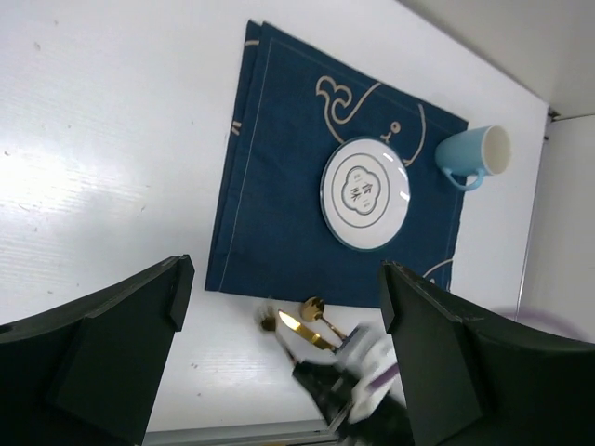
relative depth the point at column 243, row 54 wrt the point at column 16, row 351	418 millimetres.
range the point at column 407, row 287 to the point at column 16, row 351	101 millimetres.
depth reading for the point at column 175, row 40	438 millimetres.
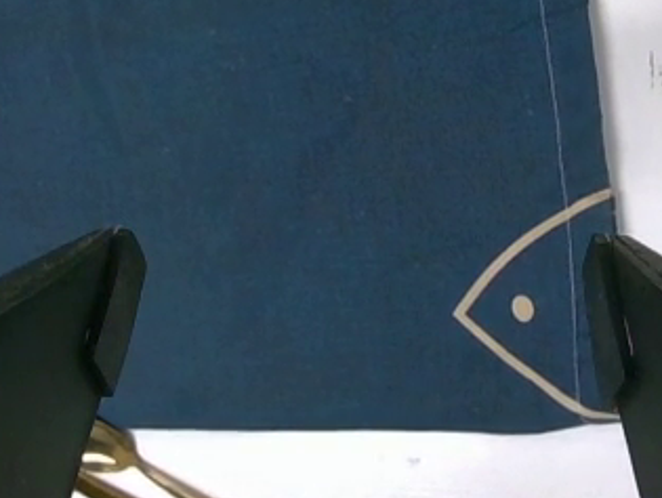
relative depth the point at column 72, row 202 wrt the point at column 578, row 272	95 millimetres.
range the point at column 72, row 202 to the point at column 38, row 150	32 millimetres.
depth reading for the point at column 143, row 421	459 millimetres.
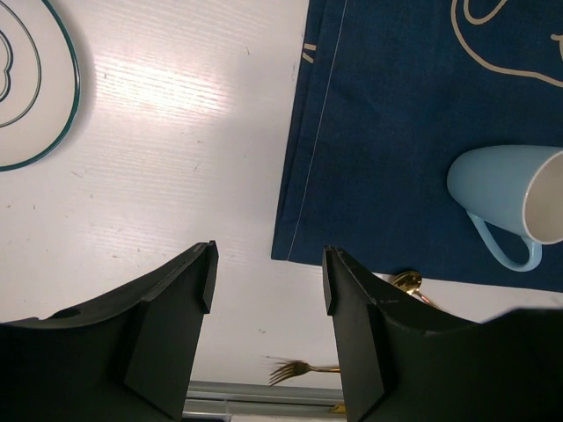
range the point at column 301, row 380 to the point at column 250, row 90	364 millimetres.
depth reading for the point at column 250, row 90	331 millimetres.
